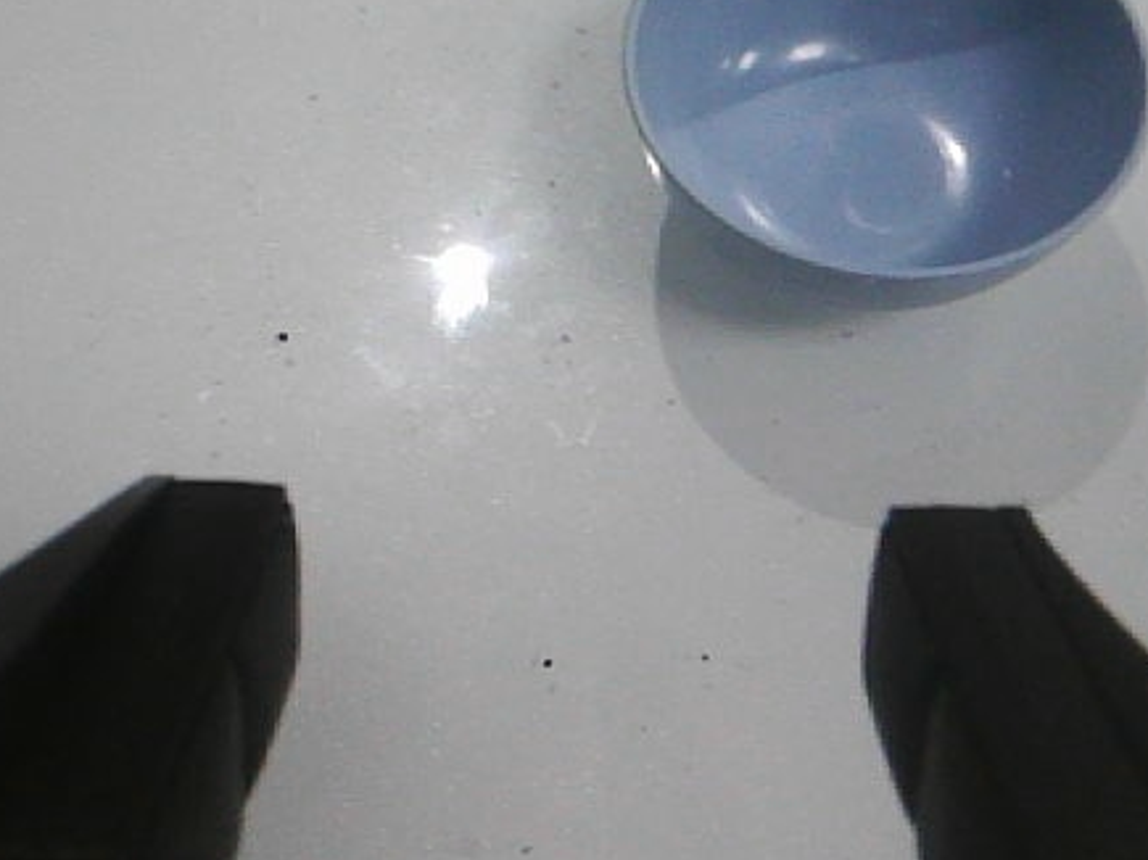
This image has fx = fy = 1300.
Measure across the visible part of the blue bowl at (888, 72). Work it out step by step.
Physical span: about 13.0 cm
Edges: (623, 52), (1146, 100)
Span in the image = sqrt((1146 - 623)^2 + (100 - 52)^2) = 525 px
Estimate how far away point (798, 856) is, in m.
0.291
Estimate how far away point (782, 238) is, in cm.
36.6
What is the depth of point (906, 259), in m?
0.362
